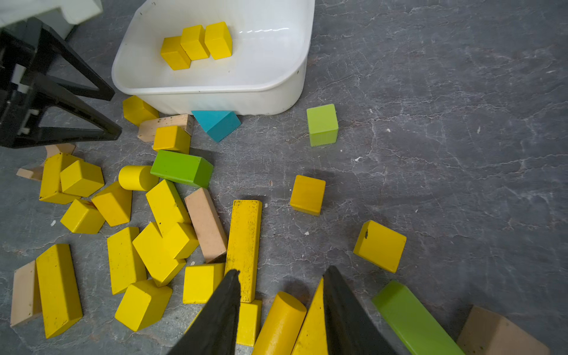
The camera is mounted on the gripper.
Which way should the gripper move sideways to bump into the yellow block at 54,263, right or left, from the camera's view?
a) right
b) left
Answer: b
To push the yellow block at 54,263 toward the green cube at 322,117, should I put my hand on the right or left side of the yellow block at 54,263, as seen from the camera?
a) right
b) left
Answer: b
